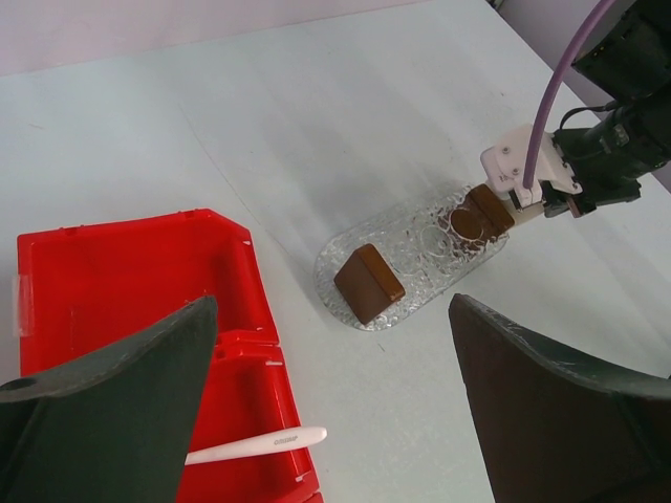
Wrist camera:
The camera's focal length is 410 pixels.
Prompt: how far forward along the gripper's pointing direction is the white toothbrush near (289, 439) relative to the finger tips
[centimeters] Reply in plain English.
Response: The along-axis distance from the fingertips to the white toothbrush near (289, 439) works out to 0.7cm.

Prompt: The gripper needs to line up with the white toothbrush near (289, 439); what side-to-side move does that take (centimeters)? Reply in plain English.
Response: In the left-right direction, the white toothbrush near (289, 439) is displaced from the claw by 3.5cm to the left.

Prompt: Where's the brown block near (367, 282) relative to the claw, left or right? Reply in plain English.
Response: For alignment with the brown block near (367, 282), the direction of travel is right.

Prompt: If the hand keeps moving straight where it points, how far until the fingertips are level with the brown block near (367, 282) (centimeters)? Reply in plain English.
Response: In the gripper's forward direction, the gap from the tips to the brown block near (367, 282) measures 14.0cm.

